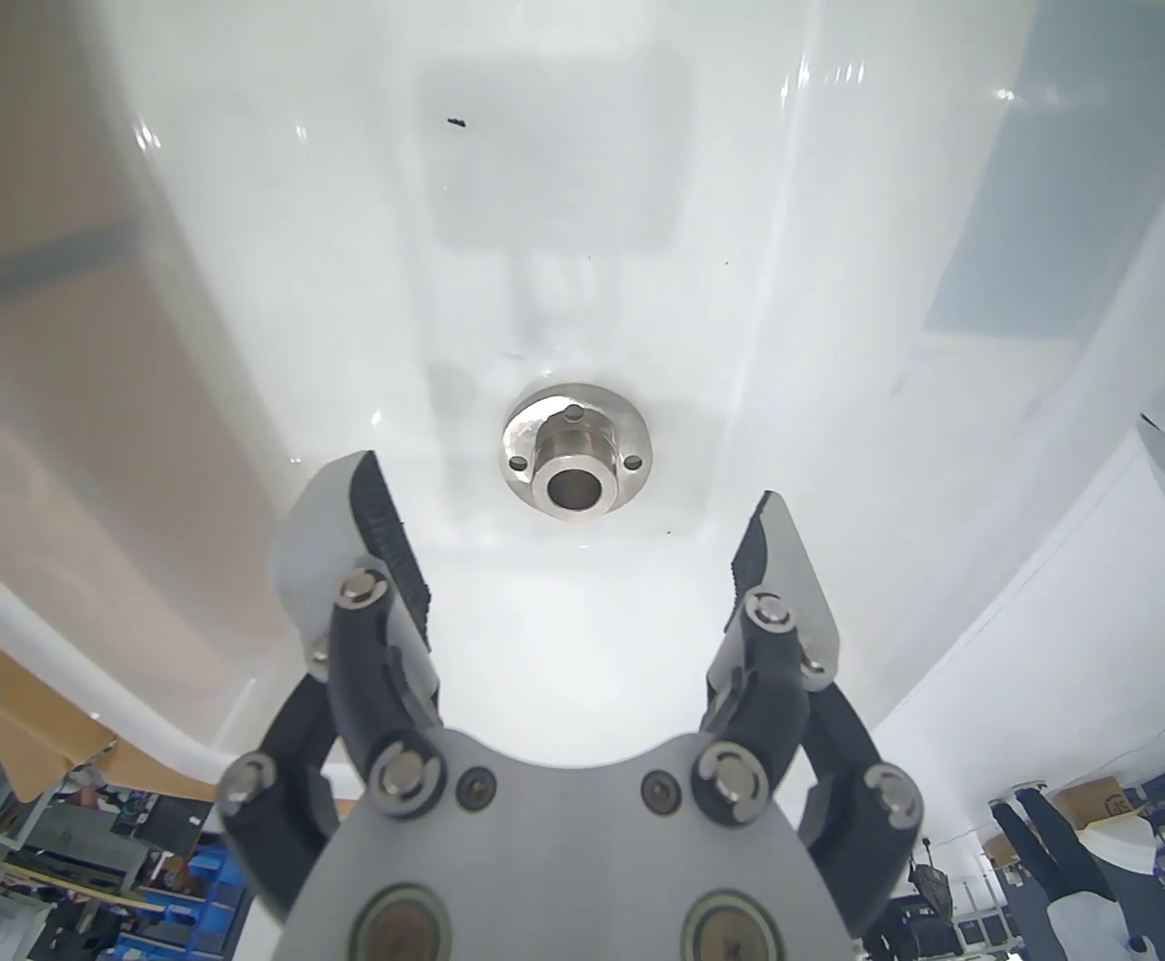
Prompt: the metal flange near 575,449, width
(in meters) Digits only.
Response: 0.05

